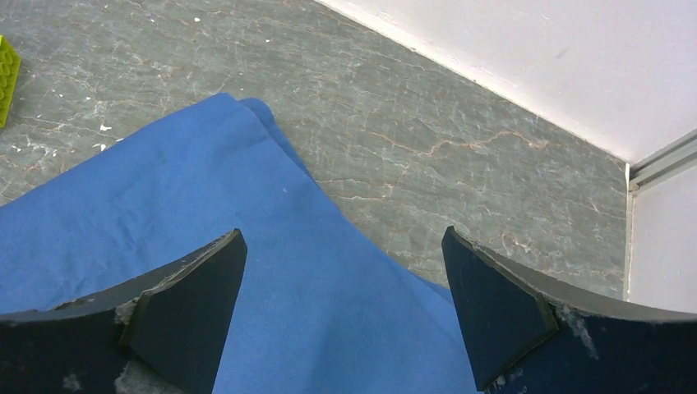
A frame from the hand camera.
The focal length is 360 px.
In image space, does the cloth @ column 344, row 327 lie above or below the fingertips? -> below
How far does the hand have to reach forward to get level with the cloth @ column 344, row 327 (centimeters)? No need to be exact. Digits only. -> 1
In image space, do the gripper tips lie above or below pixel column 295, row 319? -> above
